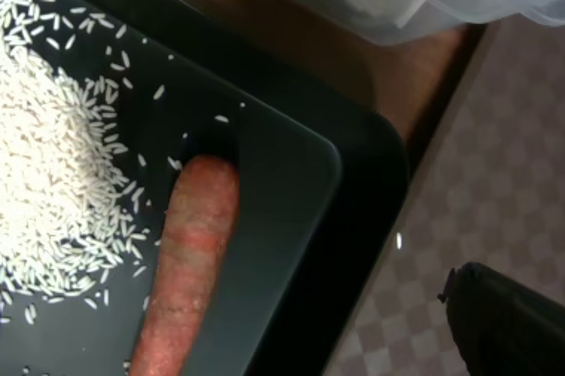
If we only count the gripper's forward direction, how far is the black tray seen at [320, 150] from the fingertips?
12.4 cm.

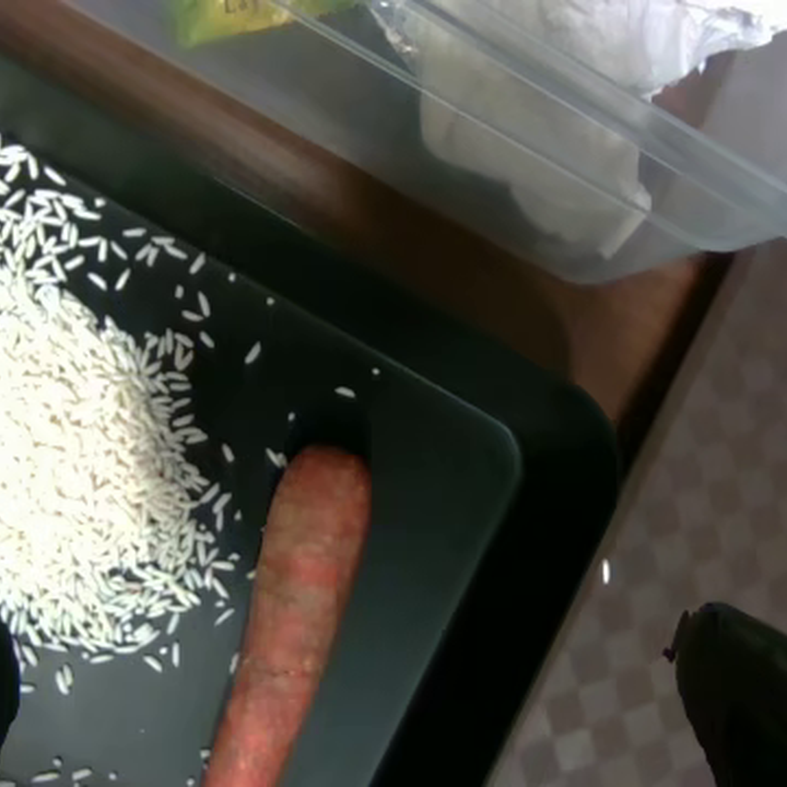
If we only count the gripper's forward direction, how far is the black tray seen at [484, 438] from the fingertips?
12.4 cm.

